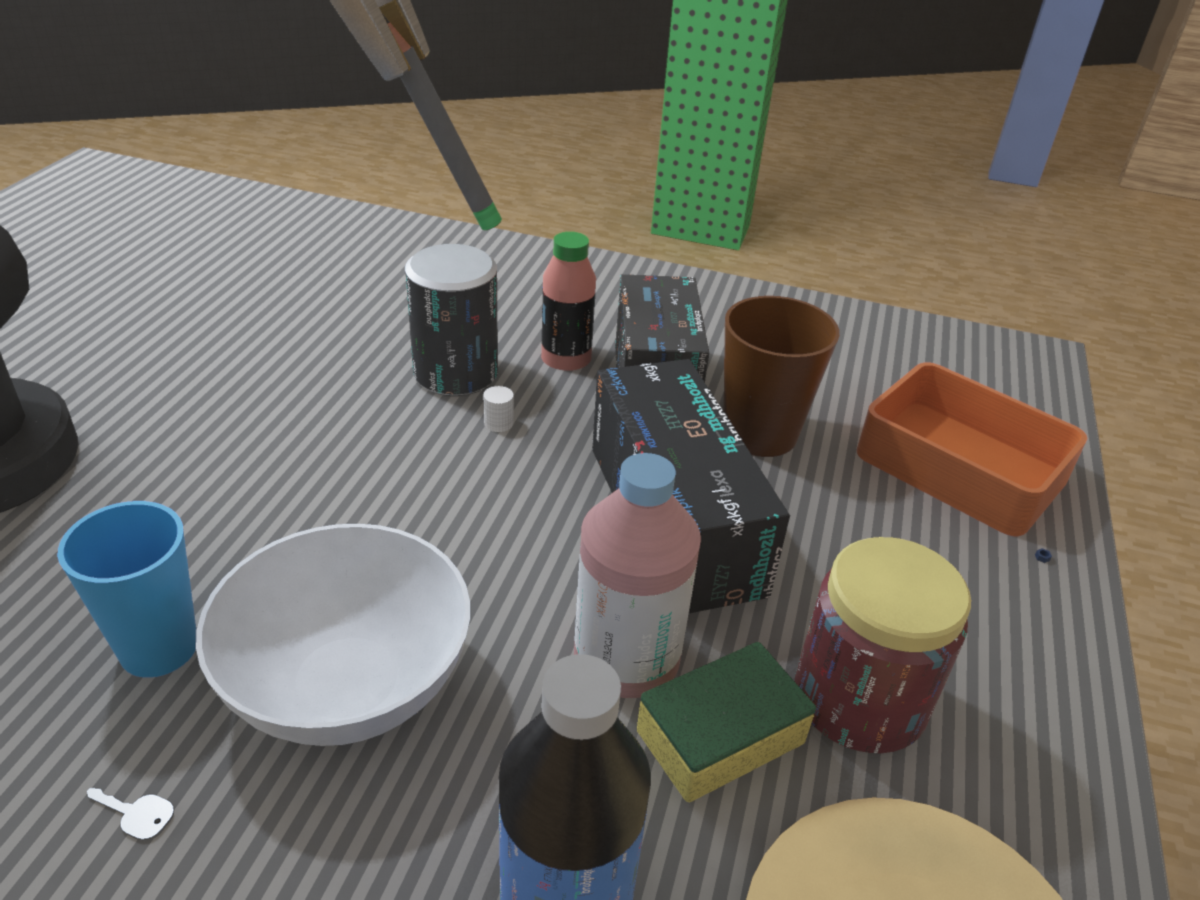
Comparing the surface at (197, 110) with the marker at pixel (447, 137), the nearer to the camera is the marker at pixel (447, 137).
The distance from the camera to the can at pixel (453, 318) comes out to 791mm.
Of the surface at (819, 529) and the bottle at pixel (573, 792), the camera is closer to the bottle at pixel (573, 792).
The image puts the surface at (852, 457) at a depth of 810mm.
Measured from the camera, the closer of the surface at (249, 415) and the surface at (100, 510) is the surface at (100, 510).
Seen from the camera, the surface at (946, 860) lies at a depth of 529mm.
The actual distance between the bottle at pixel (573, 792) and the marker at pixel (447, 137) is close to 371mm.
